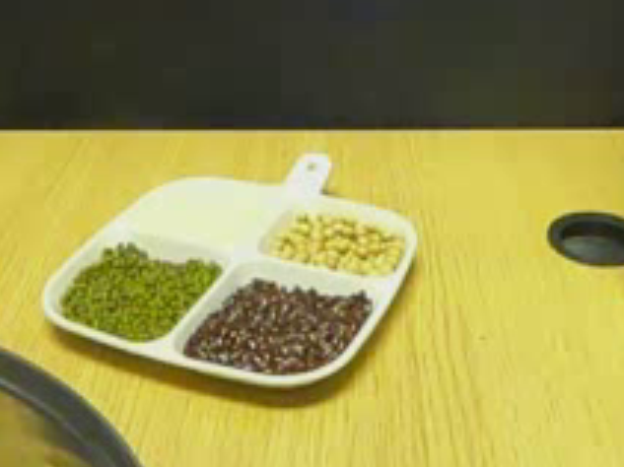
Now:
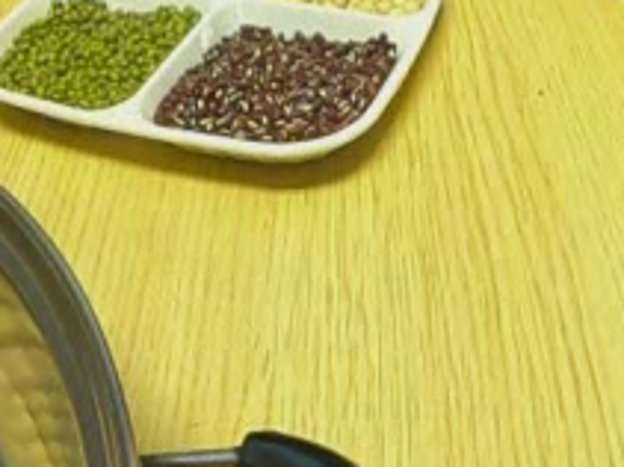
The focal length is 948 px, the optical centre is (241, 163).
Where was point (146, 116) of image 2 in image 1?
[177, 349]
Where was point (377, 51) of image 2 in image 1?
[356, 304]
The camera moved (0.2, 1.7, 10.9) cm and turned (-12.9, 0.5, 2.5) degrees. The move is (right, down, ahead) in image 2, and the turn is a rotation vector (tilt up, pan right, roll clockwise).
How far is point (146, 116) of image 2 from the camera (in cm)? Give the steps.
In image 1: (177, 349)
Lens distortion: too large to triangulate
Depth by eye ~ 31.7 cm
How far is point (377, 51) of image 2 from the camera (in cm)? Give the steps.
In image 1: (356, 304)
Lens distortion: too large to triangulate
Depth by eye ~ 33.7 cm
